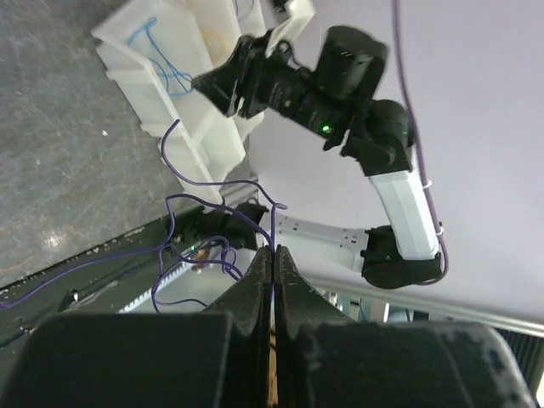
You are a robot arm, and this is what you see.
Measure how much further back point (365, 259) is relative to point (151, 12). 11.3 cm
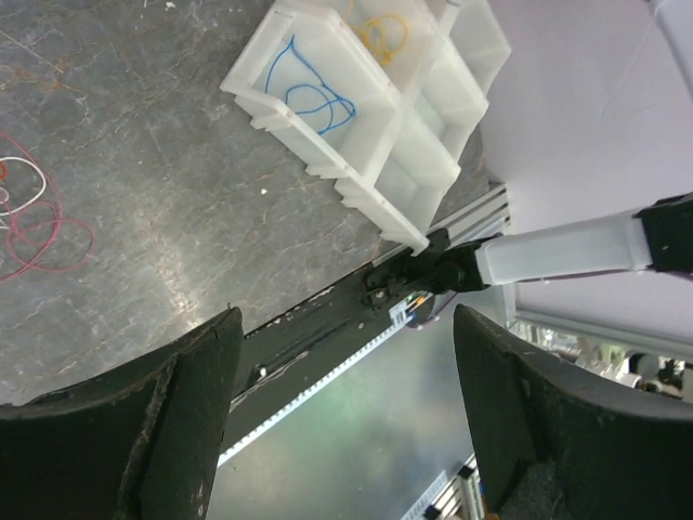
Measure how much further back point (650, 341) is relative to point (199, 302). 28.6 cm
